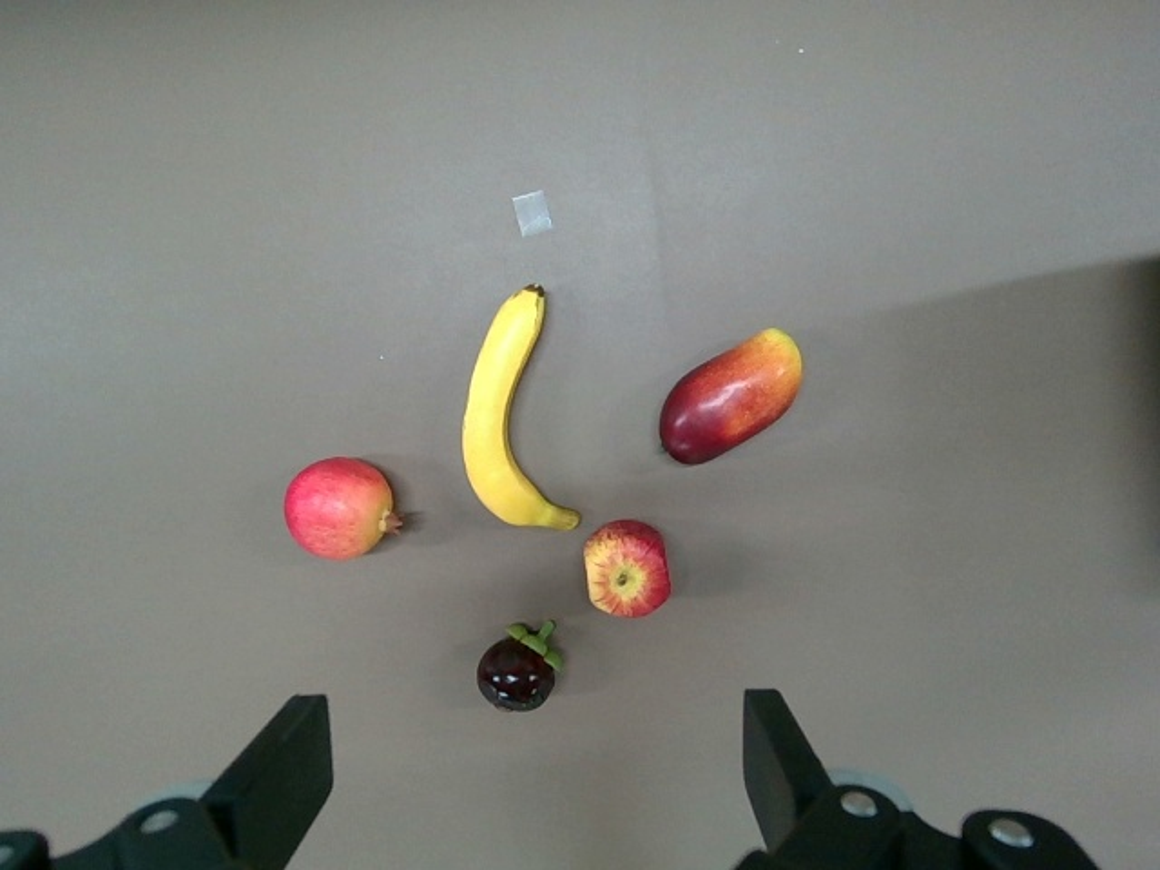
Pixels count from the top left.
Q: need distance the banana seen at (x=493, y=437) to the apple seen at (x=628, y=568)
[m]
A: Straight line: 0.138 m.
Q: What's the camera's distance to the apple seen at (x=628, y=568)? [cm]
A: It's roughly 50.7 cm from the lens.
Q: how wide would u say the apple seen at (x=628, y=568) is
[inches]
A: Maybe 2.4 in.
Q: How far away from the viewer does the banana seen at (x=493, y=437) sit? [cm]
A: Somewhere near 52.4 cm.
